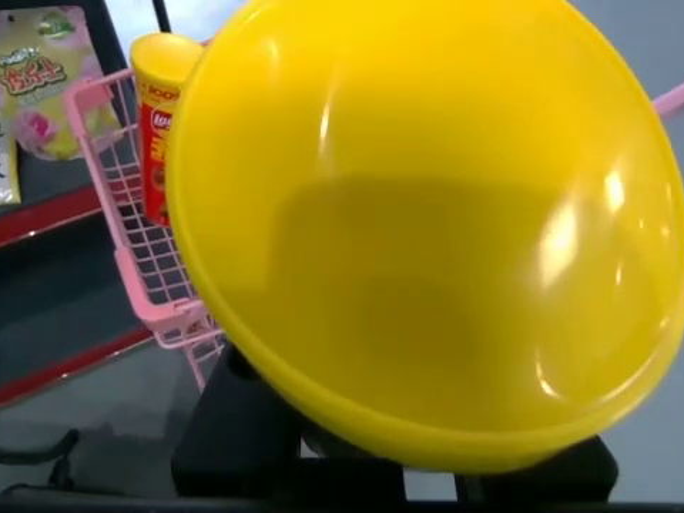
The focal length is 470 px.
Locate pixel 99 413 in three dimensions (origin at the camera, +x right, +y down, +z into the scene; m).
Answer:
(-0.540, 0.351, 1.014)

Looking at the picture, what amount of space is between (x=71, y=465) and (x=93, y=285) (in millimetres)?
382

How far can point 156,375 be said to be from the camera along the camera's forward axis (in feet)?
3.48

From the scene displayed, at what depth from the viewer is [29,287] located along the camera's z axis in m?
1.00

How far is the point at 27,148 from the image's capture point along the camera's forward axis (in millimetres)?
693

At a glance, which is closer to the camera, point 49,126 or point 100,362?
point 49,126

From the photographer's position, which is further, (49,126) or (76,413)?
(76,413)

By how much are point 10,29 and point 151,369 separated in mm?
736

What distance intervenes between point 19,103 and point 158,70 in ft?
1.26

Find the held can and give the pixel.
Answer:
(428, 214)

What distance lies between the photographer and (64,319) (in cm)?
98.8

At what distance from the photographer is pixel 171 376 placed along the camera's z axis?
106.6 cm

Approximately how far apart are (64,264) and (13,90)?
51.9 centimetres

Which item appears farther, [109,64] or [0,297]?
[0,297]

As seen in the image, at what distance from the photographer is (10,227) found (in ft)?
2.19

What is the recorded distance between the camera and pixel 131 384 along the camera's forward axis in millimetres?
1047

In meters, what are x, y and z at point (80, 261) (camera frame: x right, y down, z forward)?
(-0.596, 0.013, 1.040)

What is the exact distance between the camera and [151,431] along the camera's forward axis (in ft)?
3.33
